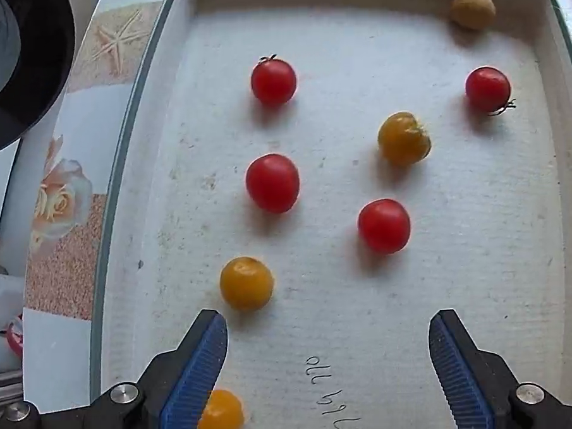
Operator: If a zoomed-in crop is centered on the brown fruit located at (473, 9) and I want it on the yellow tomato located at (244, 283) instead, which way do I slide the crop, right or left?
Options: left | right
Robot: left
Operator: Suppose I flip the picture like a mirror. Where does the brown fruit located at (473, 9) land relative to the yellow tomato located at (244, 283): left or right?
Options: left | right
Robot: left
